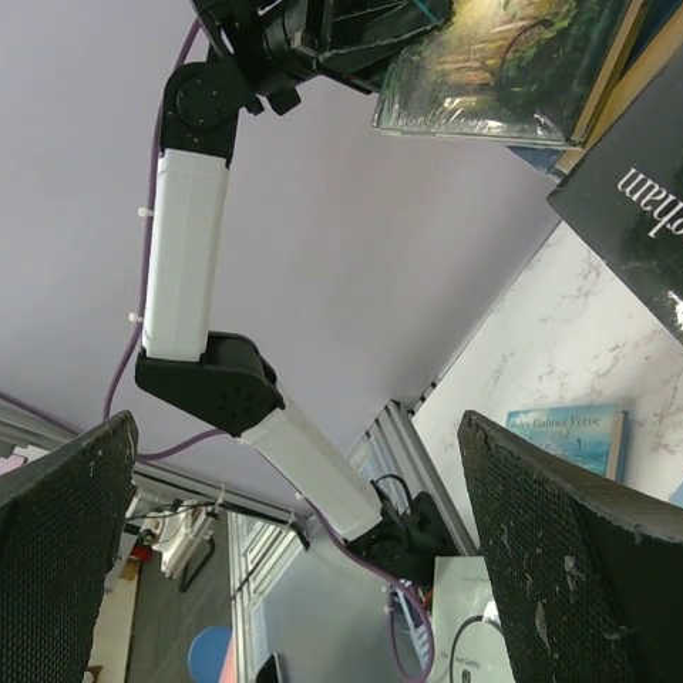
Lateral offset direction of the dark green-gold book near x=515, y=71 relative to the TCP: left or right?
Relative to my fingers, the dark green-gold book near x=515, y=71 is on my right.
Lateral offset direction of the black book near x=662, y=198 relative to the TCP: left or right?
Relative to my fingers, the black book near x=662, y=198 is on my right.
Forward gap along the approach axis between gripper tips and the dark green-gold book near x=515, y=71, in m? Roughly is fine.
Projected onto the approach axis, the distance from the fingertips to the dark green-gold book near x=515, y=71 comes to 0.17 metres.
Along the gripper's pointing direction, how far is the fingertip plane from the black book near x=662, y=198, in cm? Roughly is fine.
For the fingertips to be even with the black book near x=662, y=198, the arm must advance 4 centimetres.
